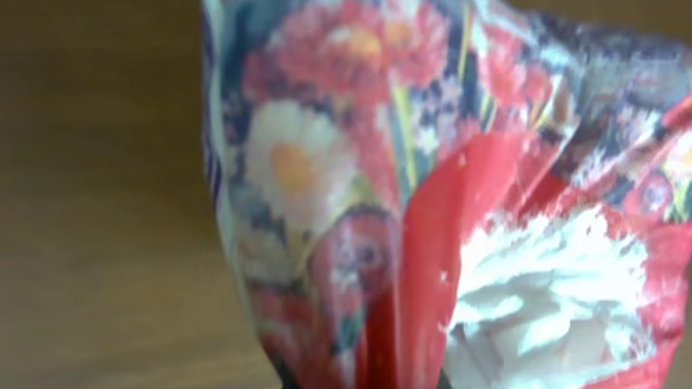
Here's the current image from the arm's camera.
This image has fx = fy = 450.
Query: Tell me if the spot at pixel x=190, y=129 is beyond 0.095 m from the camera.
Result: yes
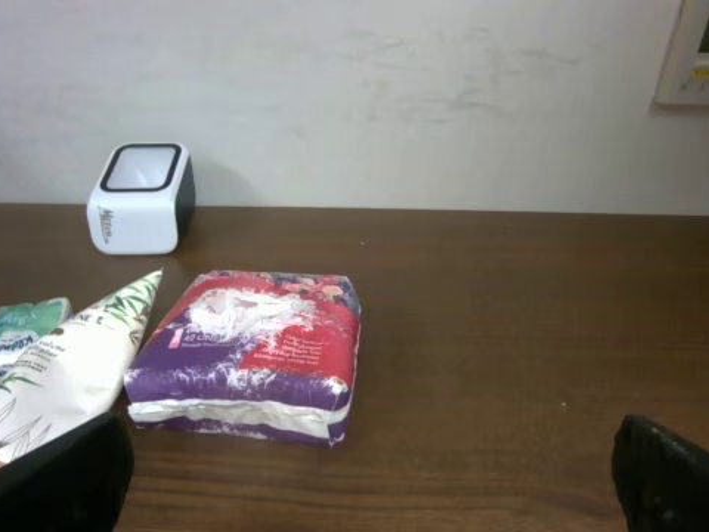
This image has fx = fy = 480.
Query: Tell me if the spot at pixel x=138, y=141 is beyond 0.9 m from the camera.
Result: no
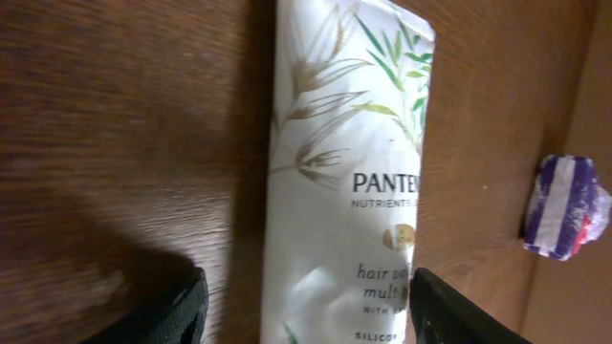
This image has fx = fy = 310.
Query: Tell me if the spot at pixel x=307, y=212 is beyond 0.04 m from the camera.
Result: yes
